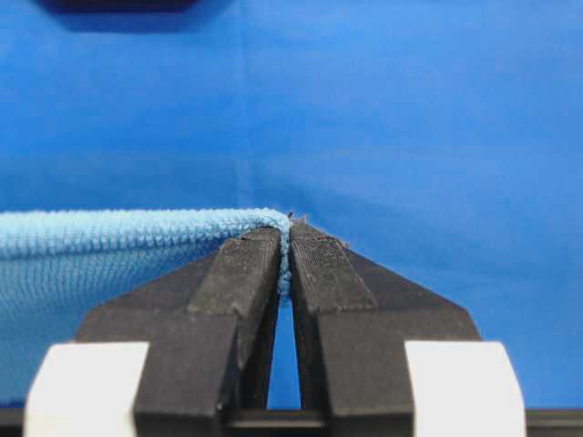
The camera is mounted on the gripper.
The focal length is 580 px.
The spot at x=122, y=56 or the spot at x=516, y=357: which one is farther away from the camera? Answer in a sentence.
Answer: The spot at x=122, y=56 lies farther out.
